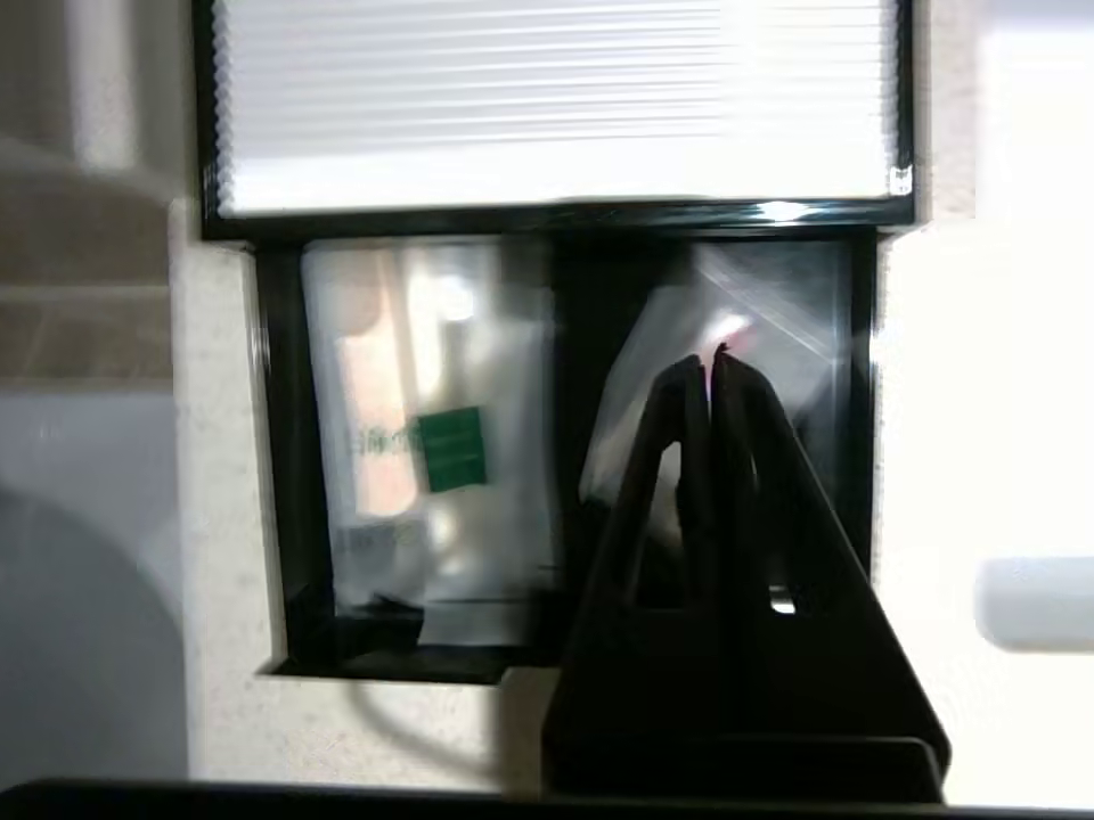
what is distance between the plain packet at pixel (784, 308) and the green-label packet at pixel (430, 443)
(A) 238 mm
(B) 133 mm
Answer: (B) 133 mm
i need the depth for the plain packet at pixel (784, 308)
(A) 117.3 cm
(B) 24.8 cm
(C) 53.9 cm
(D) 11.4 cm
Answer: (B) 24.8 cm
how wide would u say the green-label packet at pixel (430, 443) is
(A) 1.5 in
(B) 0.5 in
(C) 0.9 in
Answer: (C) 0.9 in
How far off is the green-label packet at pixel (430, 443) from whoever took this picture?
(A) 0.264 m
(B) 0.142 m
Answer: (A) 0.264 m
